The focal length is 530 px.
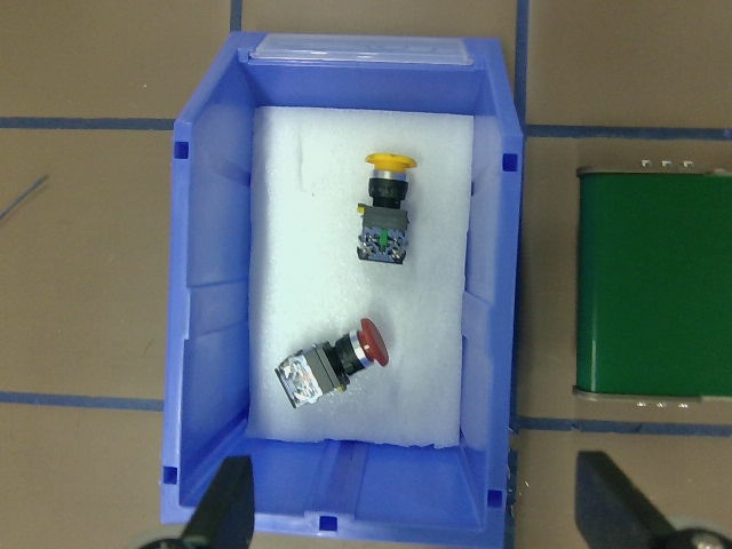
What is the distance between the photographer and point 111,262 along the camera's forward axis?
45.4cm

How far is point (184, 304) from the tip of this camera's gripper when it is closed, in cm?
19.9

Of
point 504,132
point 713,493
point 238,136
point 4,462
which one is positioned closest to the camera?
point 504,132

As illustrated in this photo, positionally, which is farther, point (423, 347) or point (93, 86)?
point (93, 86)

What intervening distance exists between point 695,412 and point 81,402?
1.695ft

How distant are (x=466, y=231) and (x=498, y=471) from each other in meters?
0.182

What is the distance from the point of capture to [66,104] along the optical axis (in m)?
0.455

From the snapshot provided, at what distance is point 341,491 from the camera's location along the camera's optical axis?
339 mm

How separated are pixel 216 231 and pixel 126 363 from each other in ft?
0.587

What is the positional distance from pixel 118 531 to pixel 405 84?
0.442m

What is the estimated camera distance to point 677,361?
36.3cm

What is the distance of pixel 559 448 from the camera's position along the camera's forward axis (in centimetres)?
43.8

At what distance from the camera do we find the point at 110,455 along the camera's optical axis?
45.7 cm

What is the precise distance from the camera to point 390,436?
413 mm

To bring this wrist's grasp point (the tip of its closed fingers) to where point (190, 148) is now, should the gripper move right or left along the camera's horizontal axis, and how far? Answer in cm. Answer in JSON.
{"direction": "left", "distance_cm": 11.7}

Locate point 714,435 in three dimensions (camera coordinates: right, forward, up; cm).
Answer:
(28.3, 43.2, -13.0)

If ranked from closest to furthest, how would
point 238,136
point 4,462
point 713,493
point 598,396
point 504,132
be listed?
point 504,132, point 598,396, point 238,136, point 713,493, point 4,462

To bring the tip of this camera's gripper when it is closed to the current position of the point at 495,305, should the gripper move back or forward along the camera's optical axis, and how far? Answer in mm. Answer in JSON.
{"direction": "forward", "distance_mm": 139}

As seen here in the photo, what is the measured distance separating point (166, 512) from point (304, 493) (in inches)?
3.24

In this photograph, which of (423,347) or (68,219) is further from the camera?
(68,219)

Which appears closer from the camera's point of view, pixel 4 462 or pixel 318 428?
pixel 318 428

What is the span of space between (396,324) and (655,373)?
0.606 feet

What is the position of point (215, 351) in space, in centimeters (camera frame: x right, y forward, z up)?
(-10.4, 35.9, -5.1)

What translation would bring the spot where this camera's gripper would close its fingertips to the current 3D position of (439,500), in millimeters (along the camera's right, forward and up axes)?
(32, 176, -84)

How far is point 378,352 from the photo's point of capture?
1.254 ft

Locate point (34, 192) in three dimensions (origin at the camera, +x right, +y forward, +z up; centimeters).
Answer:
(-28.9, 45.8, 7.3)

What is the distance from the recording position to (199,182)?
32.5cm
